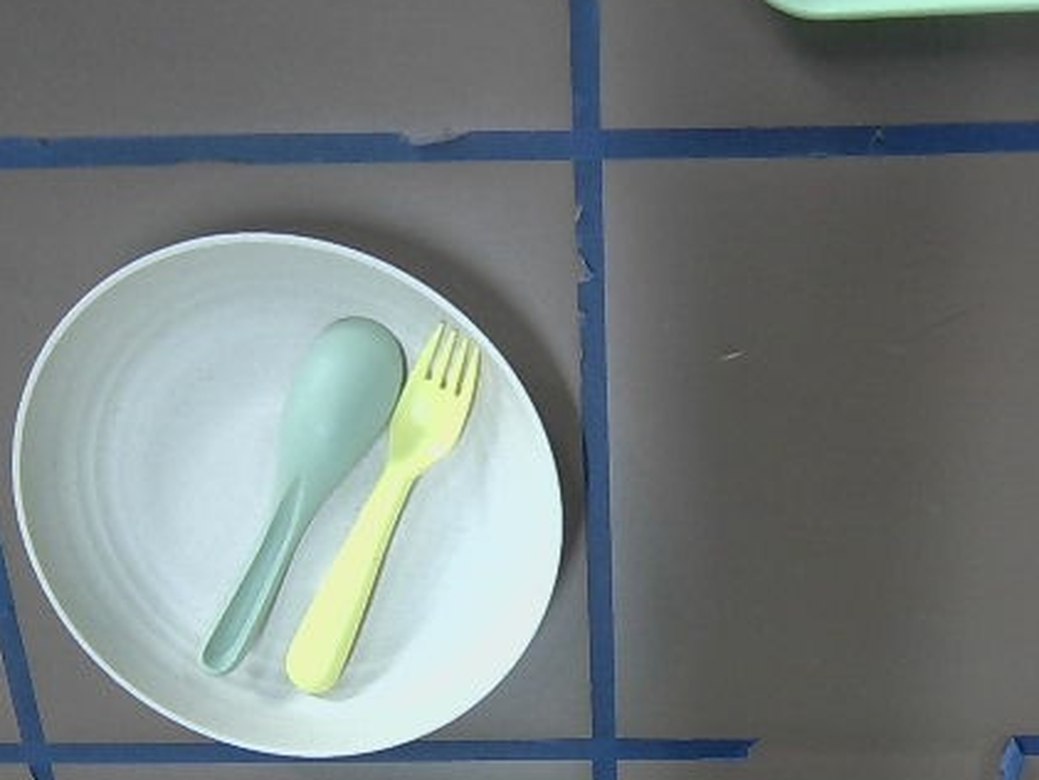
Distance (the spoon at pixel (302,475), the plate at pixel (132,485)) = 7cm
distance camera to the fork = 43cm
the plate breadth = 20cm
